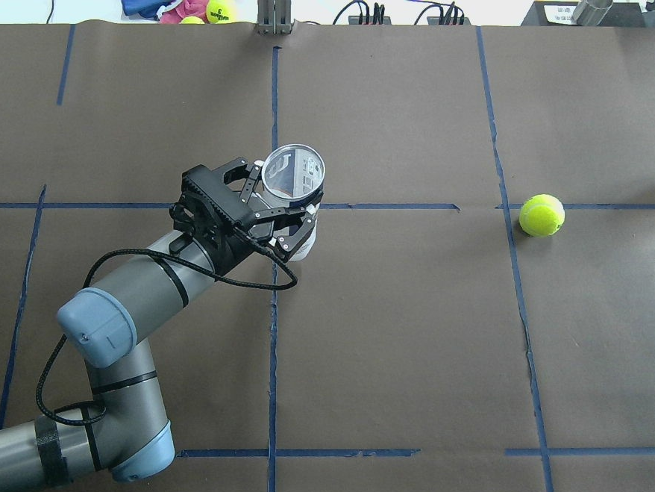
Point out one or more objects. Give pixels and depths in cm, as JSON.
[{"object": "aluminium frame post", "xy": [274, 16], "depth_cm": 99.1}, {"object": "pink and blue cloth pile", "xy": [162, 11], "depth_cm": 115.8}]
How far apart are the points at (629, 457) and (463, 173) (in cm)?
50.9
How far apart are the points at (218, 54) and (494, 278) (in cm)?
66.0
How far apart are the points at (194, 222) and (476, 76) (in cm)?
72.2
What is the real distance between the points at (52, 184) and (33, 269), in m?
0.156
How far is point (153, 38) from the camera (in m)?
1.023
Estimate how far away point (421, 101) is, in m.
0.978
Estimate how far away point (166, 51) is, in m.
1.018
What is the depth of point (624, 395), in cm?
79.0
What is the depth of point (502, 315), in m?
0.828
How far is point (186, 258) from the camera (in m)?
0.539
